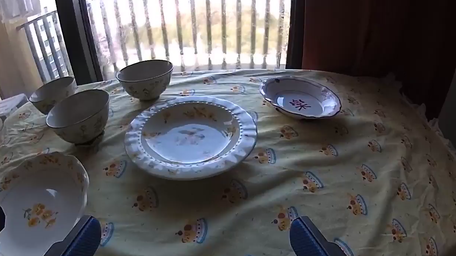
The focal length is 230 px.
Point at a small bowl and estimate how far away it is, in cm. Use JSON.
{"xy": [150, 82], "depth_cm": 42.3}
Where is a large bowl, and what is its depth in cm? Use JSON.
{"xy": [60, 92], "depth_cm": 42.8}
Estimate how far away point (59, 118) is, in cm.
37.2
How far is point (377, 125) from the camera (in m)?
0.373
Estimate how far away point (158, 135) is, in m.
0.376
